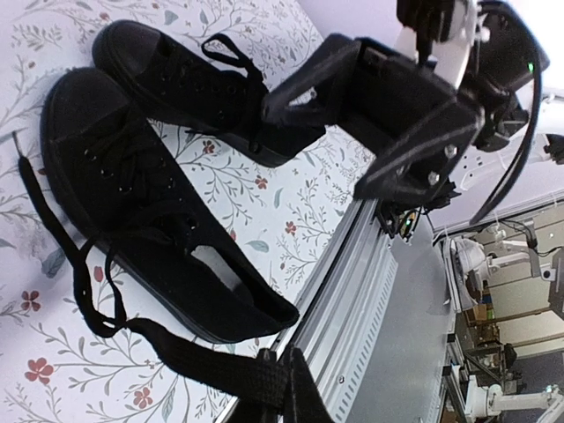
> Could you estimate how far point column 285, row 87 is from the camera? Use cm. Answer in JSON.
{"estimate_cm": 15.2}
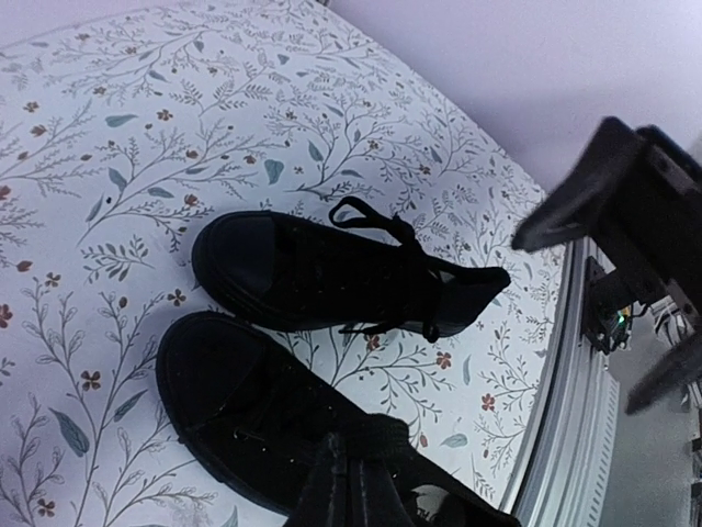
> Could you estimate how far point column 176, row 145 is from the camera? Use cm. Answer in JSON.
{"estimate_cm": 30.7}
